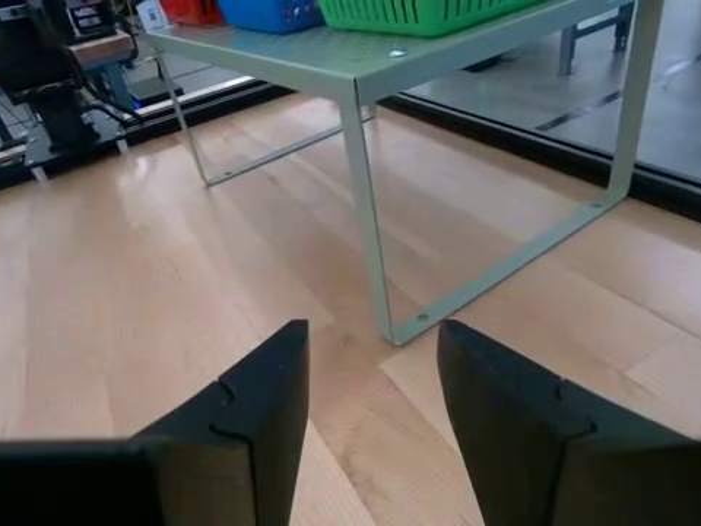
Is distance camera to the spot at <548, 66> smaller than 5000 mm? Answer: yes
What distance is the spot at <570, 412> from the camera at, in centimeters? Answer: 6.5 cm
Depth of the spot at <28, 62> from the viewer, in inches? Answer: 21.0 in
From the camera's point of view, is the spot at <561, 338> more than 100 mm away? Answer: yes
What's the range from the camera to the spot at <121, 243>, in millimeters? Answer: 422 mm
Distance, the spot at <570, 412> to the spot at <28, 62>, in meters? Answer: 0.668 m
